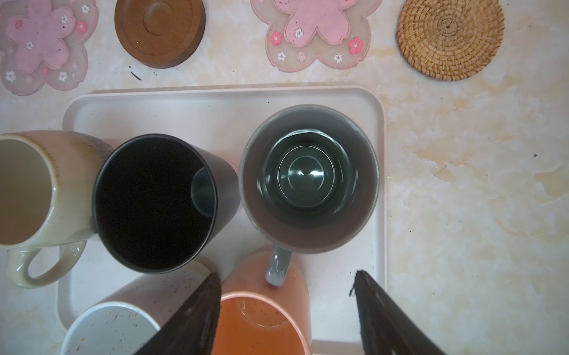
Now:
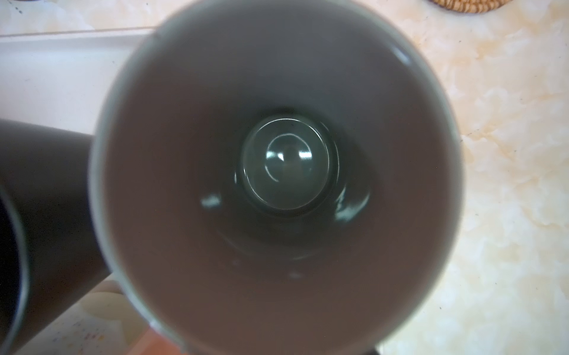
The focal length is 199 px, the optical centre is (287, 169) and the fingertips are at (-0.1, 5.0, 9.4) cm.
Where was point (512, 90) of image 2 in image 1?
[482, 132]
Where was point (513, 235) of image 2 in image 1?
[489, 239]
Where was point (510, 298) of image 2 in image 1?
[490, 289]
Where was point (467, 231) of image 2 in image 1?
[452, 234]
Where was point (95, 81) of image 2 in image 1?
[197, 118]
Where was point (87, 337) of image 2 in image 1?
[190, 279]
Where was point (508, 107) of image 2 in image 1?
[479, 144]
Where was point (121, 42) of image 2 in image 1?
[217, 95]
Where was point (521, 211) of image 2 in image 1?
[494, 220]
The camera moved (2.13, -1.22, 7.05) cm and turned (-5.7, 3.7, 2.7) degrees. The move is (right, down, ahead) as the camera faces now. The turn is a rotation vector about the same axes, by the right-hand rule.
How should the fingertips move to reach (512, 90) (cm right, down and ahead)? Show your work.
Same point in image 1: (482, 132)
Lens distortion: small
With the camera's turn undone = (482, 132) rotated by (5.7, -3.7, -2.7) degrees = (460, 105)
Shift in x = 460 - 512 = -52 px
Pixels from centre = 460 - 287 = 173 px
Depth = (focal length * move right - pixels from centre * move ahead) / shift = (199 * 2.13 - 173 * 7.05) / (-52) = (423.87 - 1219.65) / (-52) = -795.78 / (-52) = 15.3 cm
Right of the camera: about 17.4 cm
Down from the camera: about -5.7 cm
From the fingertips = (right, down, depth) - fingertips = (17.4, -5.7, 15.3) - (-0.1, 5.0, 9.4) = (17.5, -10.7, 5.9) cm
Would the fingertips close on that exact spot? no
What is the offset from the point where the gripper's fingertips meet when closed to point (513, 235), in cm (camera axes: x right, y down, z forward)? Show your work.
Same point in image 1: (489, 239)
Lens distortion: small
With the camera's turn undone = (489, 239) rotated by (5.7, -3.7, -2.7) degrees = (462, 206)
Shift in x = 462 - 513 = -51 px
Pixels from centre = 462 - 287 = 175 px
Depth = (focal length * move right - pixels from centre * move ahead) / shift = (199 * 2.13 - 175 * 7.05) / (-51) = (423.87 - 1233.75) / (-51) = -809.88 / (-51) = 15.9 cm
Right of the camera: about 18.1 cm
Down from the camera: about 4.9 cm
From the fingertips = (right, down, depth) - fingertips = (18.1, 4.9, 15.9) - (-0.1, 5.0, 9.4) = (18.2, -0.1, 6.5) cm
Would the fingertips close on that exact spot? no
